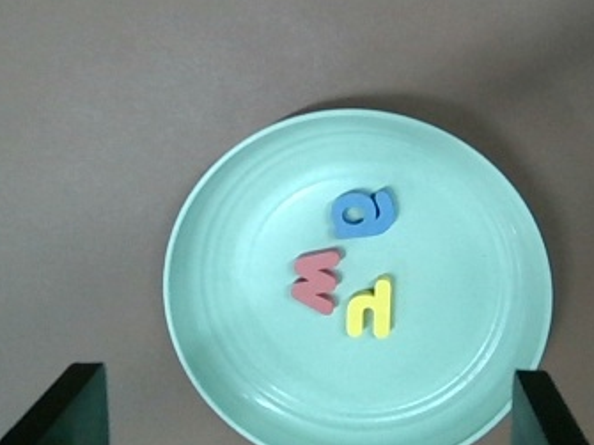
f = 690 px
Which side of the image centre has room free of the blue plate at (429, 247), right or left?
=> Left.
Hit the blue plate at (429, 247) sideways toward the nearest side edge of the frame. Which way is that, right or left?
=> Right.
